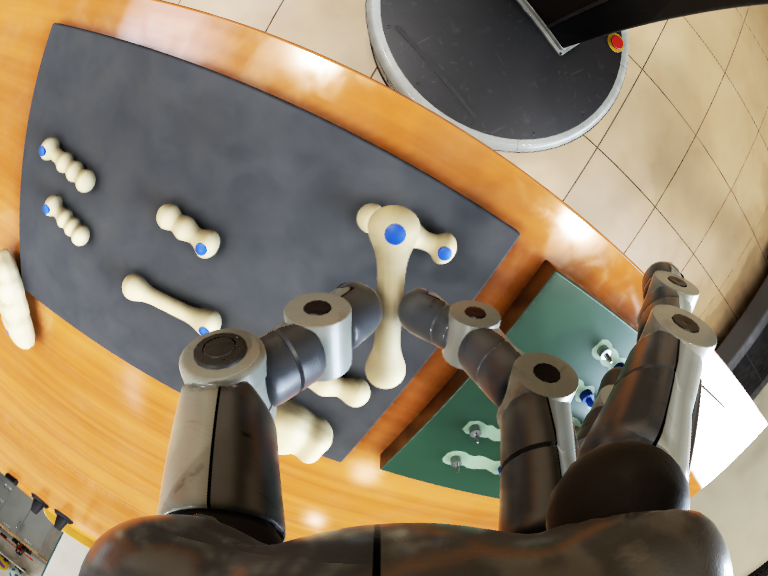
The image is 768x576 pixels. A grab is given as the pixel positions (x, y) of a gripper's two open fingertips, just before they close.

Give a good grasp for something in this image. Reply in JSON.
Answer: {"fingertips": [[45, 195], [99, 245]]}

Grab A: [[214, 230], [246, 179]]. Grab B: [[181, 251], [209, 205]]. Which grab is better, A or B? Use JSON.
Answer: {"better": "B", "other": "finger_hits_object"}

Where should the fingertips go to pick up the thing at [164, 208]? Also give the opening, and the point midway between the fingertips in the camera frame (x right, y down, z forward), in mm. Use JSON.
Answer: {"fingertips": [[181, 247], [201, 205]], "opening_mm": 36, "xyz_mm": [-128, -40, 207]}

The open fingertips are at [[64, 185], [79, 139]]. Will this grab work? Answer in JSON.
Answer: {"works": true}

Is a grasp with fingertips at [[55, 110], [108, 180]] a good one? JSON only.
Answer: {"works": false, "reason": "slips"}

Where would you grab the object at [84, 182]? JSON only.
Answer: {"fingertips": [[65, 182], [77, 142]]}

